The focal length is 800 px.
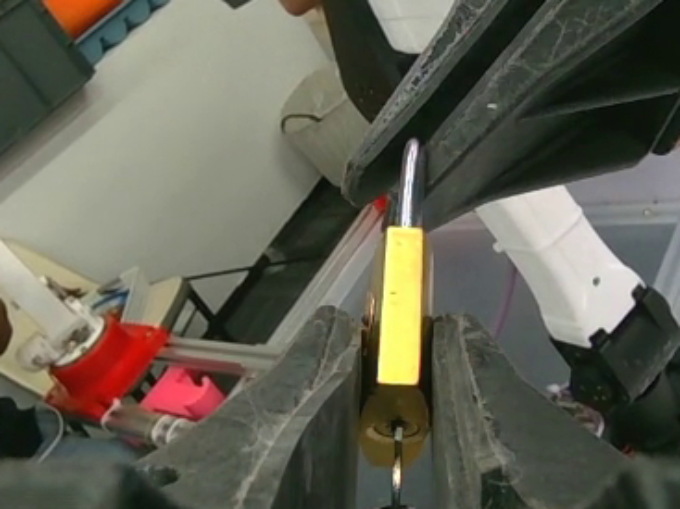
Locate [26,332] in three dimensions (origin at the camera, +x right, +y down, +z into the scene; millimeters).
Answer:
(-426, 105, 1143)

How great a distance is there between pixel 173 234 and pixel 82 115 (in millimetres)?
454

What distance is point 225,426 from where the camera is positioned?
86 millimetres

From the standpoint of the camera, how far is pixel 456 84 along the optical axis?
0.543 ft

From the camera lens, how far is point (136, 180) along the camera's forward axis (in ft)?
8.18

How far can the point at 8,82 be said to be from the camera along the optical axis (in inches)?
84.68

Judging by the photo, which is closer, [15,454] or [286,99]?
[15,454]

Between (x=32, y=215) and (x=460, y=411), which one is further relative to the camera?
(x=32, y=215)

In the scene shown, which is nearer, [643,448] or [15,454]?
[643,448]

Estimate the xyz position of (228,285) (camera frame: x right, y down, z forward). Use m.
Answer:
(-0.359, 0.101, 2.698)

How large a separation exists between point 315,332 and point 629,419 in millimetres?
568

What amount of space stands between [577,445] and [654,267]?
77.6 centimetres

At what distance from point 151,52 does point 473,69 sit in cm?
252.0

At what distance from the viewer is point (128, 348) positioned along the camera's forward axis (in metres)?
1.12

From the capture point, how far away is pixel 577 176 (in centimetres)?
19.0

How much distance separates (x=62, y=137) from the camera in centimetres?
233.2

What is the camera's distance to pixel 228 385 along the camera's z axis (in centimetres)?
104.4
